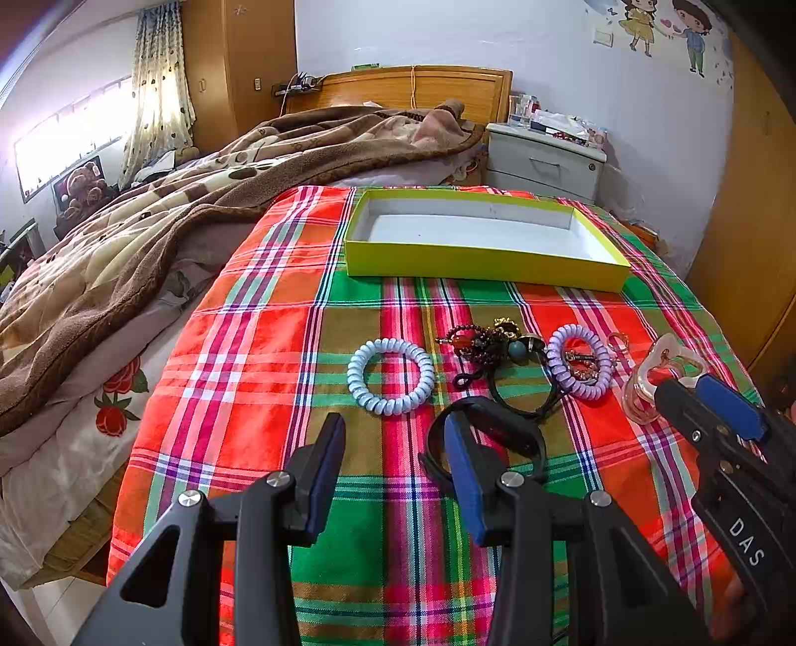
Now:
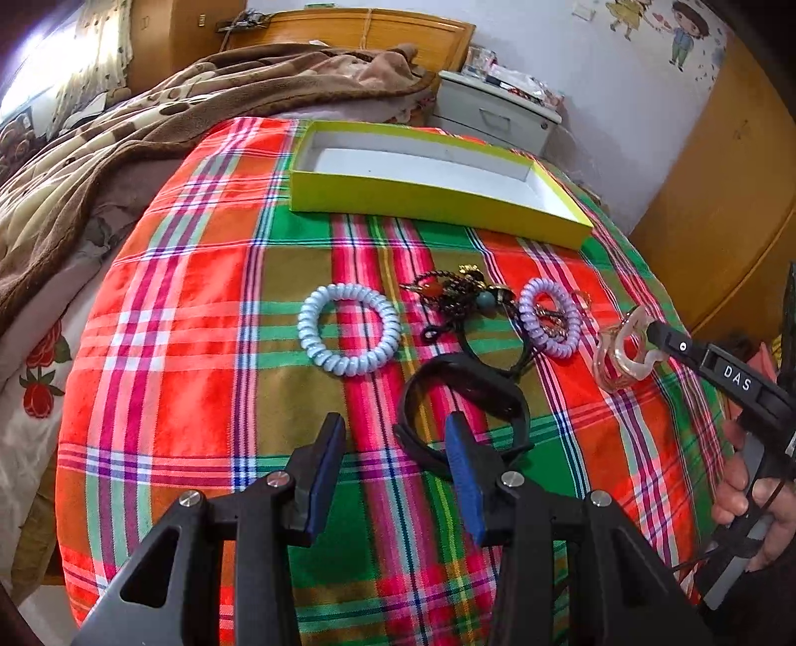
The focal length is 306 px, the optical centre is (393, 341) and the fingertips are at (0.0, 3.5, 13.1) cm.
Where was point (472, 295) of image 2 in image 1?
[500, 345]
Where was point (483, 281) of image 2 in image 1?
[514, 332]
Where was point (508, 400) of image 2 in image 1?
[527, 437]
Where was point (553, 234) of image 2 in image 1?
[592, 279]
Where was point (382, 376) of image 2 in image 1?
[416, 416]
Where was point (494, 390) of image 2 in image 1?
[515, 429]
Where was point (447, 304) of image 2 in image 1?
[477, 354]
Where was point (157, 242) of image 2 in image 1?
[233, 299]
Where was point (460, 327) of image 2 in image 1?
[491, 374]
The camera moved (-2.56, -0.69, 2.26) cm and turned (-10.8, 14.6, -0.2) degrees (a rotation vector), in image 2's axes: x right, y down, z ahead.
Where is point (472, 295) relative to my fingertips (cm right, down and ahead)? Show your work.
In image 1: (500, 345)
Lens distortion: small
Without the rotation = (500, 345) rotated by (10.8, -14.6, 0.2) degrees = (419, 288)
Shift in x = 419 - 472 = -53 px
Pixels from centre = 419 - 393 = 26 px
Depth = (focal length · move right - pixels from centre · move ahead) / shift = (306 · (-2.56) - 26 · 2.26) / (-53) = (-783.36 - 58.76) / (-53) = -842.12 / (-53) = 15.9 cm
Right of the camera = (x - centre x) · depth / focal length = (472 - 393) · 15.9 / 306 = 4.1 cm
Down from the camera = (y - centre y) · depth / focal length = (295 - 341) · 15.9 / 306 = -2.4 cm
From the fingertips = (right, down, depth) - fingertips = (4.1, -2.4, 15.9) - (0.0, 3.5, 13.1) = (4.1, -5.9, 2.8) cm
Between the fingers? no
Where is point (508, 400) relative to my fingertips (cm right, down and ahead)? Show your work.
In image 1: (527, 437)
Lens distortion: too large to triangulate
Depth ≈ 13.7 cm
Right of the camera ≈ 5.5 cm
Down from the camera ≈ 2.8 cm
From the fingertips = (right, down, depth) - fingertips = (5.5, 2.8, 13.7) - (0.0, 3.5, 13.1) = (5.5, -0.7, 0.6) cm
Between the fingers? no
